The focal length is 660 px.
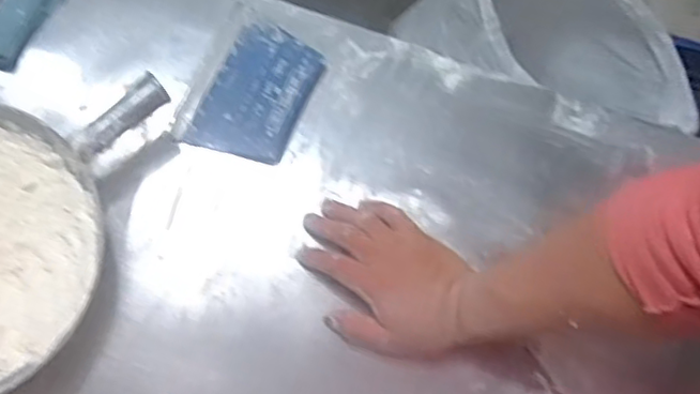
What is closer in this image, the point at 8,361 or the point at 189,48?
the point at 8,361

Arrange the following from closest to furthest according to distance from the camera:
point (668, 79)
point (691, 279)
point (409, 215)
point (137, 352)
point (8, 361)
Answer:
point (691, 279)
point (8, 361)
point (137, 352)
point (409, 215)
point (668, 79)

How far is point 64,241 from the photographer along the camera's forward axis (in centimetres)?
58.2

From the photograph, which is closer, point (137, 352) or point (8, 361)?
point (8, 361)

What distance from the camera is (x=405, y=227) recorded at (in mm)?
640

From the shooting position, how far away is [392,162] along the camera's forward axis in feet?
2.209

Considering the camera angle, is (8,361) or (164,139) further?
(164,139)

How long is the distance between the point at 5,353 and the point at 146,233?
158 mm

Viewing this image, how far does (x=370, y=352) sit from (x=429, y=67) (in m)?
0.291

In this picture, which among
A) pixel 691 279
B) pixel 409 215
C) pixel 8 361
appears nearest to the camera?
pixel 691 279

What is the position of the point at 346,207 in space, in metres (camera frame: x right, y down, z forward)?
(-0.007, 0.008, 0.646)

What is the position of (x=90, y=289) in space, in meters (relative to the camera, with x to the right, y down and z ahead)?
(-0.216, 0.077, 0.535)

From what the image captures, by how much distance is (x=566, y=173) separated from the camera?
70.2 cm

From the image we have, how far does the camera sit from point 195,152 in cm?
63.9

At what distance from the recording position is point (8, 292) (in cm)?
56.1

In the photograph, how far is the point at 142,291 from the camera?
1.994 ft

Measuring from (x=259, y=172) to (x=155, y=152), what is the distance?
10.6 cm

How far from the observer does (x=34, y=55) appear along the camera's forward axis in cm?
64.0

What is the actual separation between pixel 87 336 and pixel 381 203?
0.300 metres

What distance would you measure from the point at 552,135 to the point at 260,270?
12.97 inches

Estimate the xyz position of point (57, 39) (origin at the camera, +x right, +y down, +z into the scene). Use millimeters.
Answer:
(-311, -166, 651)

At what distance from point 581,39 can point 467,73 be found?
39.1cm

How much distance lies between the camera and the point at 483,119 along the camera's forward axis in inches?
27.70
